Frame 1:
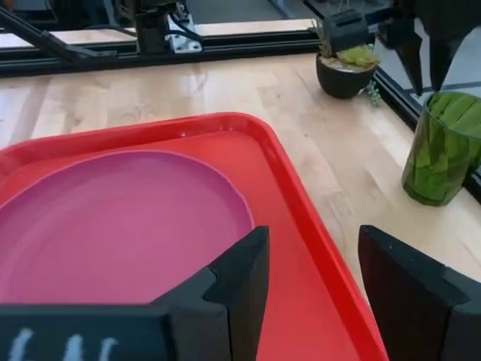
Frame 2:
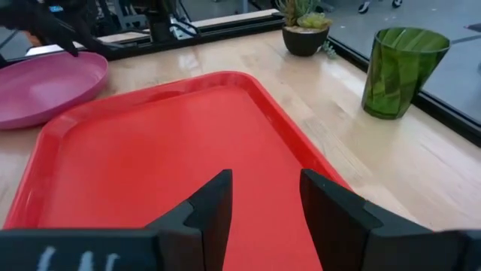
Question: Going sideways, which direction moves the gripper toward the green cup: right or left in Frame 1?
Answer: right

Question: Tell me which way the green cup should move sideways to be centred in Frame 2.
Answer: left

